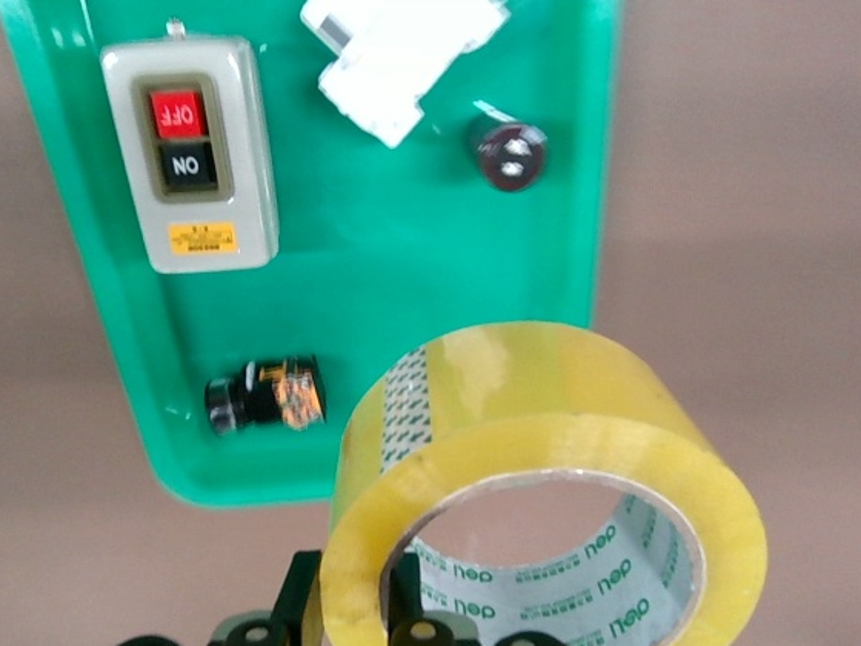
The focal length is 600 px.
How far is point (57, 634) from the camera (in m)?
0.476
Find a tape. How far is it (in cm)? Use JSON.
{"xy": [500, 406], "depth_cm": 12.3}
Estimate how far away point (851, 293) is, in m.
0.360
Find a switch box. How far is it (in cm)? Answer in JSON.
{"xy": [185, 99], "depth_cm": 24.6}
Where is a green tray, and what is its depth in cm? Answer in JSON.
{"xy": [405, 253], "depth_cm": 33.6}
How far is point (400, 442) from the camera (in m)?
0.129
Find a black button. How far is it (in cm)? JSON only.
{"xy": [189, 165], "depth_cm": 25.7}
